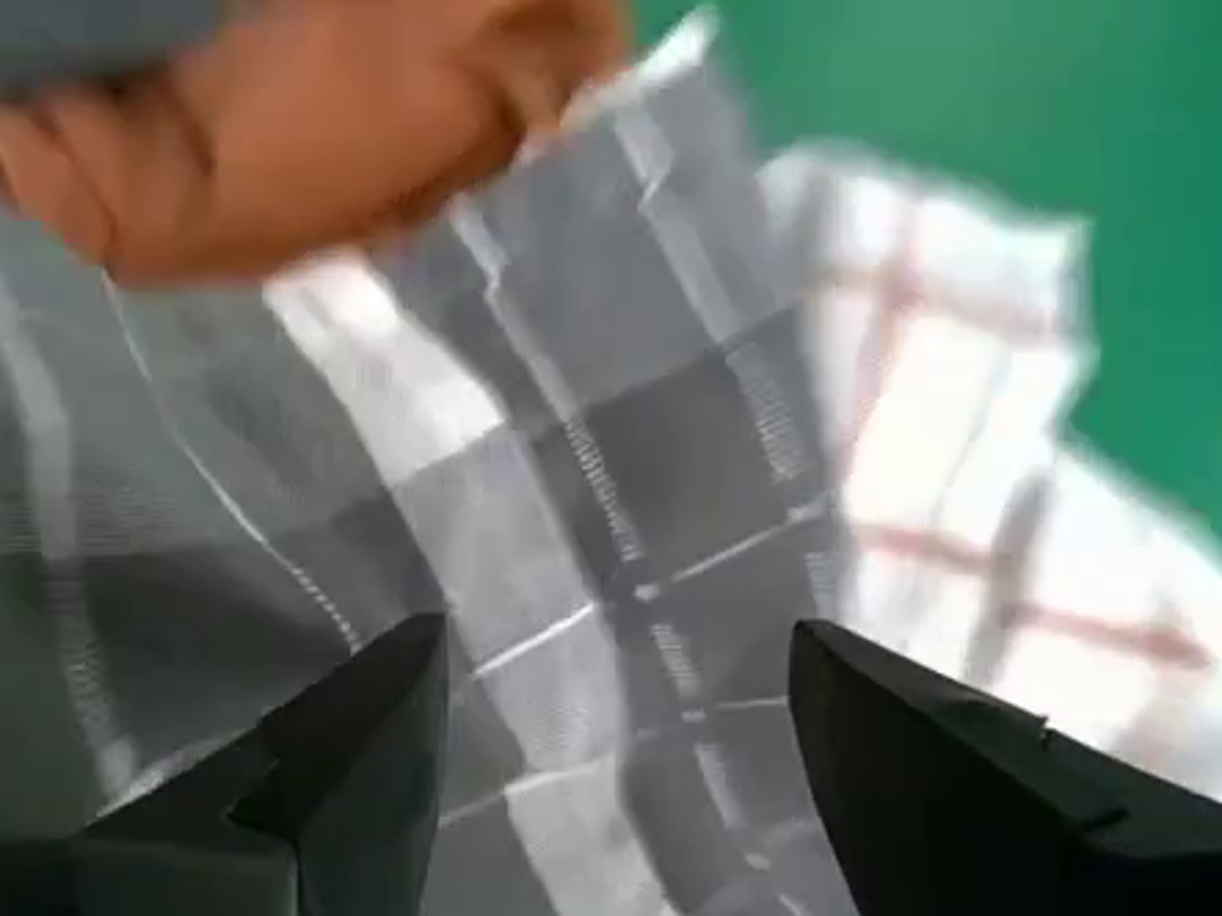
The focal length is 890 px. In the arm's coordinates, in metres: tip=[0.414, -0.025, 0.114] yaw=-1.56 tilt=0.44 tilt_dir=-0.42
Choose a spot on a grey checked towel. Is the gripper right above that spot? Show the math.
Grey checked towel: at (555, 473)
Where the gripper would land: (494, 594)
Error right in the picture ≈ 0.000 m
Error up in the picture ≈ 0.025 m
Picture right, in the arm's axes = (cos(yaw), sin(yaw)) = (cos(-1.56), sin(-1.56)) = (0.011, -1.000)
Picture up, in the arm's axes = (-sin(yaw), cos(yaw)) = (1.000, 0.011)
Move = error right * picture right + error up * picture up = 0.000 * (0.011, -1.000) + 0.025 * (1.000, 0.011) = (0.025, 0.000) m
Goal = tip + move = (0.414, -0.025) + (0.025, 0.000) = (0.439, -0.025) m
Length of the move = sqrt(0.025^2 + 0.000^2) = 0.025 m
Lined up (within 0.02 m)? 0.025 >= 0.02, so no
